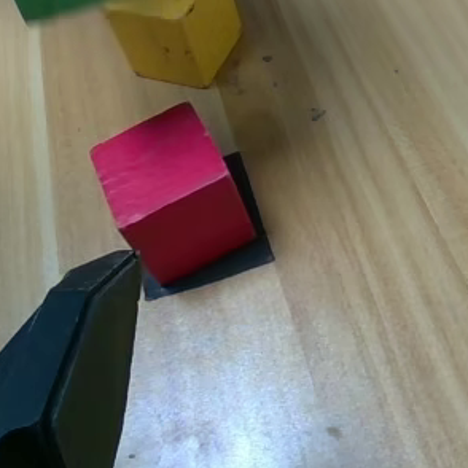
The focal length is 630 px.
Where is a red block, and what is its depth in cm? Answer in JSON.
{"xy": [175, 204], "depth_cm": 20.6}
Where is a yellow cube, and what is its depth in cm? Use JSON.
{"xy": [179, 26], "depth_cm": 25.6}
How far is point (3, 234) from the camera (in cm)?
26.2
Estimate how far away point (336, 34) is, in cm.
28.4
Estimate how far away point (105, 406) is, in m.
0.103
